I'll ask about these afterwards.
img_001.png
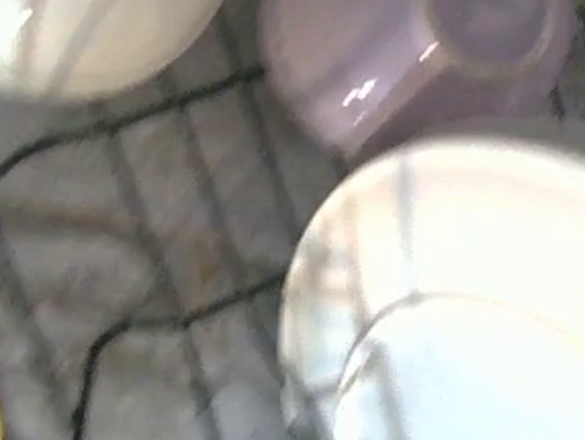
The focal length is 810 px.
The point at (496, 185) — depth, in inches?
approximately 8 inches
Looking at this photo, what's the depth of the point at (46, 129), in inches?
approximately 12 inches
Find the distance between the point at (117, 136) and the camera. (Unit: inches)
approximately 12 inches
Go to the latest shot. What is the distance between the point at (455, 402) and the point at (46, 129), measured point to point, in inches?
approximately 7 inches
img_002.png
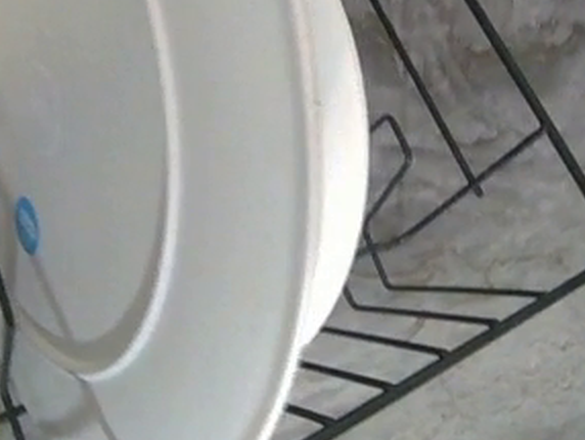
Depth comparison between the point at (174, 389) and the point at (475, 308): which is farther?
the point at (475, 308)
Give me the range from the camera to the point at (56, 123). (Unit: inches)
approximately 10 inches
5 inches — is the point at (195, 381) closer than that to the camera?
no
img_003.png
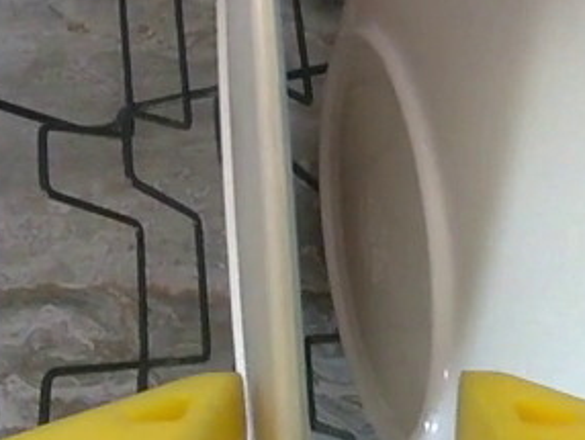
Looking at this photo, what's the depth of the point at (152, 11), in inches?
approximately 14 inches
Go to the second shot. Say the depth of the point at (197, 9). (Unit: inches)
approximately 7 inches
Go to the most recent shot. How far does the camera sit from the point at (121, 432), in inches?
approximately 3 inches
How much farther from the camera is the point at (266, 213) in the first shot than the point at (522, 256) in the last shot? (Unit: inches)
7 inches
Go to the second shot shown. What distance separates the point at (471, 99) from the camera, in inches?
approximately 19 inches
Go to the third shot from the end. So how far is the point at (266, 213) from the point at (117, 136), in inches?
approximately 3 inches
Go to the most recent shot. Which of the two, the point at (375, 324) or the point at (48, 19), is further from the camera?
the point at (48, 19)
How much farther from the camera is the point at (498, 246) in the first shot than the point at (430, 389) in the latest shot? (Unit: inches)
1 inch
